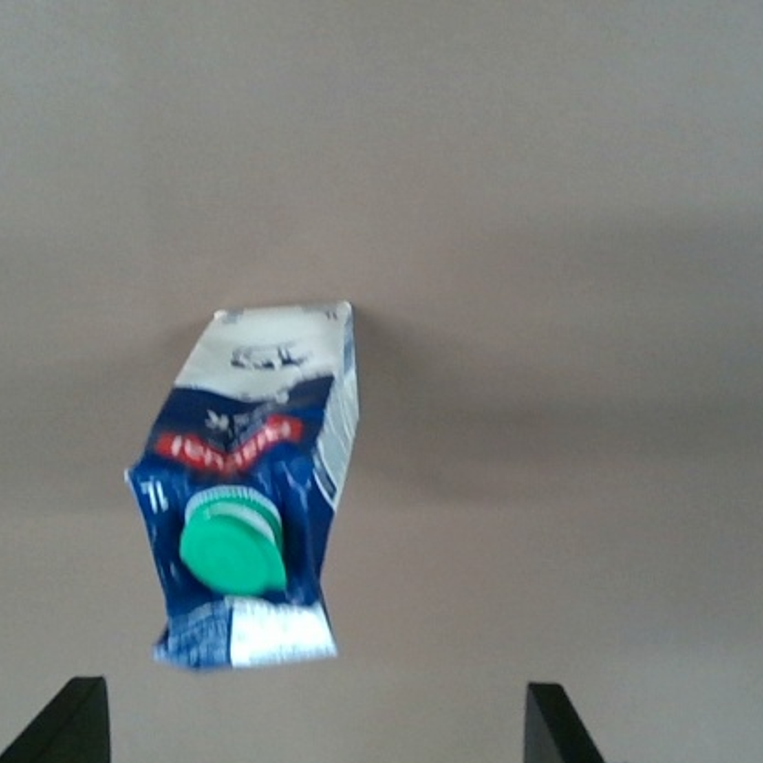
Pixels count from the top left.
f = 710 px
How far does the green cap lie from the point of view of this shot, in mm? 214mm.
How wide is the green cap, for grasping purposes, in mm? 31mm or so.
